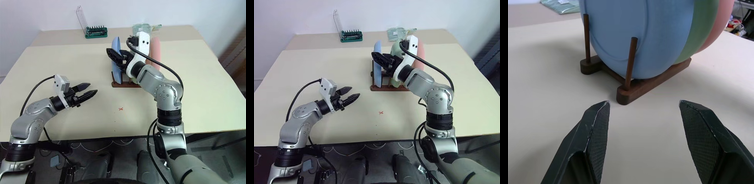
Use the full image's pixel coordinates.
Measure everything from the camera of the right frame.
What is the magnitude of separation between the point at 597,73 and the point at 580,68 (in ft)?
0.111

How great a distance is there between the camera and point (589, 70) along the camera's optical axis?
268mm

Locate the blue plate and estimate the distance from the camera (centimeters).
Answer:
(638,34), 17.4 centimeters

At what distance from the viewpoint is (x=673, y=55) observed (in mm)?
186

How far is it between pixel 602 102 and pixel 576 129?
0.093 ft

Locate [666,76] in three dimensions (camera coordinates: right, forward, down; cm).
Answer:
(6.5, 29.2, -3.0)

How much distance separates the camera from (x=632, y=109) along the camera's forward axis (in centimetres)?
22.6

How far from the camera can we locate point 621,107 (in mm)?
224

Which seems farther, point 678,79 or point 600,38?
point 678,79

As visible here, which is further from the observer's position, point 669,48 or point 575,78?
point 575,78

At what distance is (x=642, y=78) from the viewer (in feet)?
0.749

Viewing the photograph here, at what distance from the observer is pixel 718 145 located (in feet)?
0.201

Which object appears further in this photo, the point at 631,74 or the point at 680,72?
the point at 680,72

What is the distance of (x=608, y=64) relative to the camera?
0.243m

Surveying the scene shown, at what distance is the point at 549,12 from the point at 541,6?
7.5cm

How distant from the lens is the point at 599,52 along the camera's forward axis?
9.58 inches

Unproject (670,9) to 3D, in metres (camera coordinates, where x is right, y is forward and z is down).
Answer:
(0.037, 0.147, -0.081)
